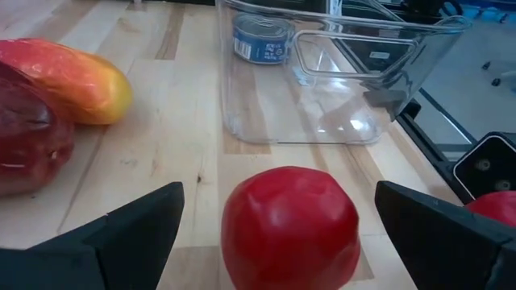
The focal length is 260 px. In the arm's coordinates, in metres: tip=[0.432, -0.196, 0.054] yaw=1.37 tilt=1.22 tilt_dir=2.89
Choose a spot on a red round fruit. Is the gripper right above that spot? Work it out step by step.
Red round fruit: pixel (291, 242)
Spot straight below the gripper: (283, 193)
Offset right in the image ≈ 0.003 m
Offset up in the image ≈ -0.020 m
Image right, in the arm's axes = (cos(yaw), sin(yaw)) = (cos(1.37), sin(1.37)) = (0.199, 0.980)
Image up, in the arm's axes = (-sin(yaw), cos(yaw)) = (-0.980, 0.199)
Move = offset right × image right + offset up × image up = 0.003 × (0.199, 0.980) + (-0.020) × (-0.980, 0.199) = (0.020, -0.001) m
New position = tip + move = (0.432, -0.196) + (0.020, -0.001) = (0.452, -0.197) m
Length of the move = √(0.020² + (-0.001)²) = 0.02002 m
Lined up (within 0.02 m)? 0.02002 ≥ 0.02, so no
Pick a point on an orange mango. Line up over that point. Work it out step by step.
Orange mango: pixel (86, 84)
Spot straight below the gripper: (283, 193)
Offset right in the image ≈ -0.128 m
Offset up in the image ≈ 0.092 m
Image right, in the arm's axes = (cos(yaw), sin(yaw)) = (cos(1.37), sin(1.37)) = (0.199, 0.980)
Image up, in the arm's axes = (-sin(yaw), cos(yaw)) = (-0.980, 0.199)
Move = offset right × image right + offset up × image up = -0.128 × (0.199, 0.980) + 0.092 × (-0.980, 0.199) = (-0.116, -0.107) m
New position = tip + move = (0.432, -0.196) + (-0.116, -0.107) = (0.316, -0.303) m
Length of the move = √((-0.116)² + (-0.107)²) = 0.158 m
Lined up to begin with (within 0.02 m)? 0.158 ≥ 0.02, so no
